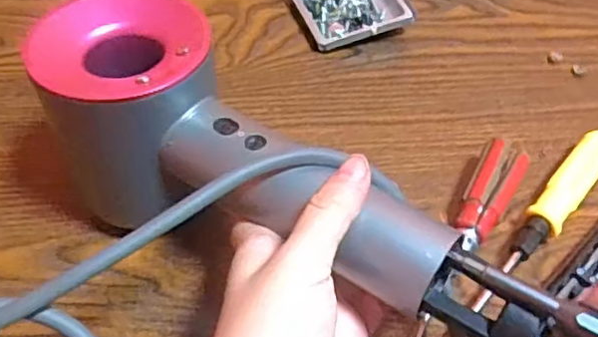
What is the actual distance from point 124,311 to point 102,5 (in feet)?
0.460

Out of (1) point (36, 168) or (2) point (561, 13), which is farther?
(2) point (561, 13)

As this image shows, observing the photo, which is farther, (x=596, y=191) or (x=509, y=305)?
(x=596, y=191)

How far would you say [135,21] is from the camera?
0.291 meters

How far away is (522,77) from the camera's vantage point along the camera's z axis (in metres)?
0.419

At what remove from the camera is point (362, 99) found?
1.320 feet

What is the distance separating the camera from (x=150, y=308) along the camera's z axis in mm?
307

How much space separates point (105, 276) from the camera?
0.316 metres

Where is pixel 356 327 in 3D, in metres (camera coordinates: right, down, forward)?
(0.023, 0.065, 0.260)

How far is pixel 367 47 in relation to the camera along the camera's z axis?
43.5 centimetres

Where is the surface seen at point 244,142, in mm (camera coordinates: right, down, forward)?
(-22, -11, 266)

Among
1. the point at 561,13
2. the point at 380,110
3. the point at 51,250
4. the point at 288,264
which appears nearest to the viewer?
the point at 288,264

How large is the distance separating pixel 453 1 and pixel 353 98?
0.132 m

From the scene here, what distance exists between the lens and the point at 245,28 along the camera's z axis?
0.444 meters

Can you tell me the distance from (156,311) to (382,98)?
0.190m

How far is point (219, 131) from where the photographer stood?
27.1 cm

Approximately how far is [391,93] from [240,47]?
0.105 m

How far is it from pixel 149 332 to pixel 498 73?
274 millimetres

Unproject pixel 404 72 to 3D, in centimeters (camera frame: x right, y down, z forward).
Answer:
(6.9, -6.3, 41.9)

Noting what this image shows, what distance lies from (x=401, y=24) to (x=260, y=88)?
0.357ft

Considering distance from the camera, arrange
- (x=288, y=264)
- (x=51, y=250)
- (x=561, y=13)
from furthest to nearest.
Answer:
(x=561, y=13) > (x=51, y=250) > (x=288, y=264)

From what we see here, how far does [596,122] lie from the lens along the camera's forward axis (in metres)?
0.389

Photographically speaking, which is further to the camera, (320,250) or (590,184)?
(590,184)
